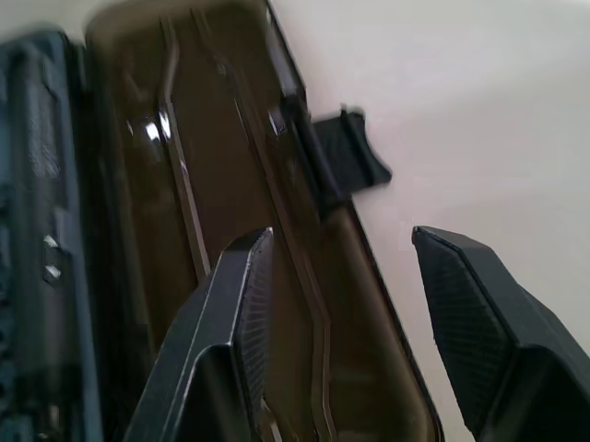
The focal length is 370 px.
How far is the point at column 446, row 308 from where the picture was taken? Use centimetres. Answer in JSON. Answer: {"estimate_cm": 7.9}
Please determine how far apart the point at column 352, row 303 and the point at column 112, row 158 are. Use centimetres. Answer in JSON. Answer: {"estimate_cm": 11.7}
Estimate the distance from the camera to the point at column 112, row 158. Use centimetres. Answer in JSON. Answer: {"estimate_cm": 15.7}
